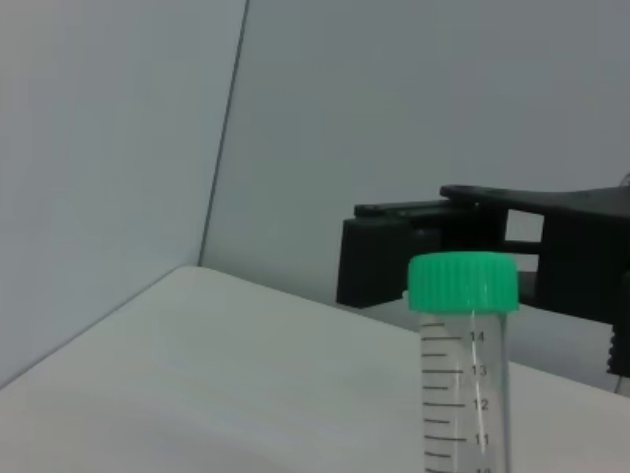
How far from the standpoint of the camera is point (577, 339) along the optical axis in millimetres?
838

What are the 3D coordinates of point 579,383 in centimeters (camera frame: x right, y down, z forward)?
(22.3, 12.4, 83.0)

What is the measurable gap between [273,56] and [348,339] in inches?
10.08

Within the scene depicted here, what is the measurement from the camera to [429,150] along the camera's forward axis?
0.819m

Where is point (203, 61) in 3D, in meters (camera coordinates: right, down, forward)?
(-0.090, -0.142, 0.764)

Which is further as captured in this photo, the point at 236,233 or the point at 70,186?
the point at 236,233

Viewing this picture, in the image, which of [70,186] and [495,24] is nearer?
[70,186]

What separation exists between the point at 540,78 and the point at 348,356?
0.270m

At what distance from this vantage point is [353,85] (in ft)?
2.705

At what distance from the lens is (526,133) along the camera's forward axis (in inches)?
31.24

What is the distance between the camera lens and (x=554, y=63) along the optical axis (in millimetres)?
775

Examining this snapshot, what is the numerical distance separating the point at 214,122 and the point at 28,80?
0.322 metres

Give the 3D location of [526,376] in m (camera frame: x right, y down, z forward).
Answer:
(0.177, 0.118, 0.819)

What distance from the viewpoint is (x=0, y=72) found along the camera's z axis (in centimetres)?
49.1

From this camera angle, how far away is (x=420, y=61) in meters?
0.803

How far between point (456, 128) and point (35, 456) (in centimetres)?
44.5

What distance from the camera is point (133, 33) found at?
0.627 meters

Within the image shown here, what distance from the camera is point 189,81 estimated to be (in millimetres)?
747

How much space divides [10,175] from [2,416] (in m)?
0.150

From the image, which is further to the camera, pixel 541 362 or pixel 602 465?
pixel 541 362

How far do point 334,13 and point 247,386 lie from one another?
1.091 feet
